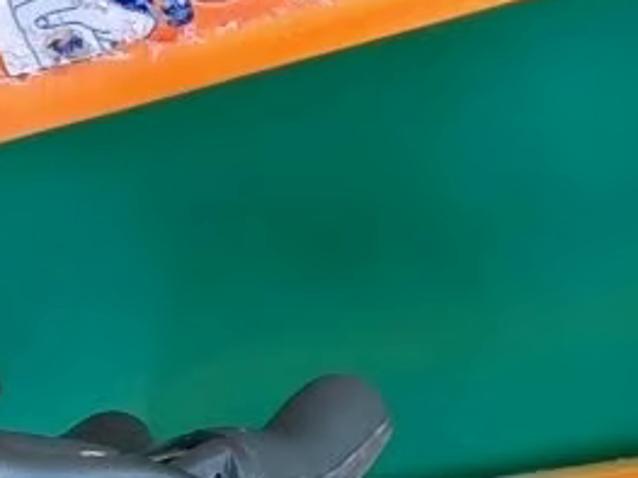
**What's the depth of the spot at (343, 268) in this frame?
[A] 17.5 cm
[B] 25.6 cm**
B

**What's the camera's distance to the spot at (302, 88)?
[A] 150.2 cm
[B] 43.5 cm
[C] 80.8 cm
[D] 23.4 cm**
D

**Checking: how far is the spot at (379, 59) from my camera right now?
[A] 23.5 cm
[B] 51.4 cm
[C] 4.9 cm
[D] 10.7 cm**
A

**From the camera, how far is the spot at (500, 42)?
[A] 23.8 cm
[B] 42.9 cm**
A

**Q: distance between the spot at (379, 59) and the spot at (343, 268)?
[A] 2.7 cm
[B] 19.3 cm
[C] 10.0 cm
[D] 5.1 cm**
D

